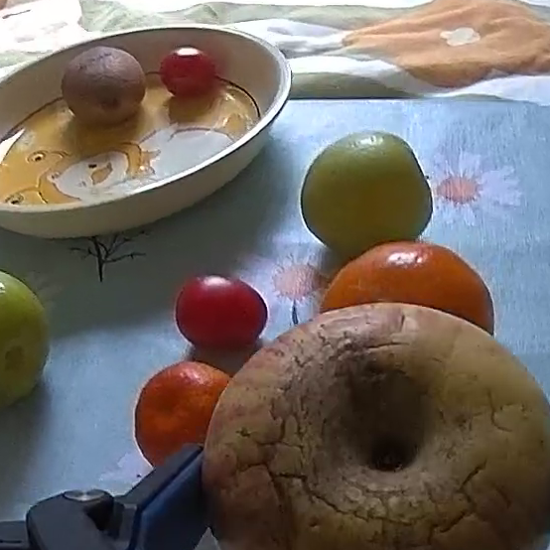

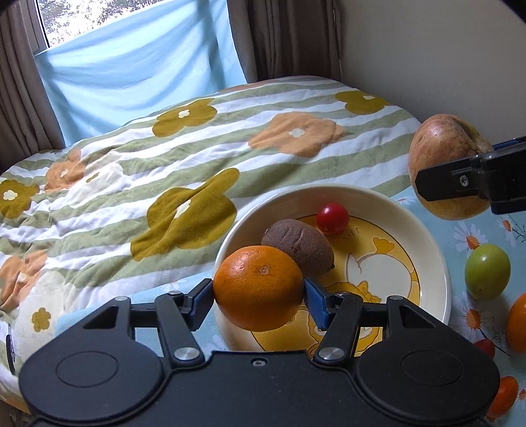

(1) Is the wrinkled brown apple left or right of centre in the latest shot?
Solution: right
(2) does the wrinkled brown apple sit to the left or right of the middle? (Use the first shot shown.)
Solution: right
